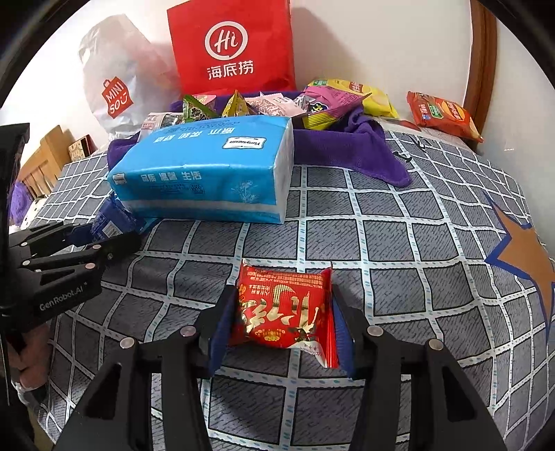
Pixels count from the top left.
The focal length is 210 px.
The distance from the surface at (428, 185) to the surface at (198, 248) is 22 cm.
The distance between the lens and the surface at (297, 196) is 18 cm.
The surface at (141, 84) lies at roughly 28 cm from the camera.
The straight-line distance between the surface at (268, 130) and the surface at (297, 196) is 6 cm.
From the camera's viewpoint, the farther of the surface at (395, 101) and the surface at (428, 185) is the surface at (395, 101).
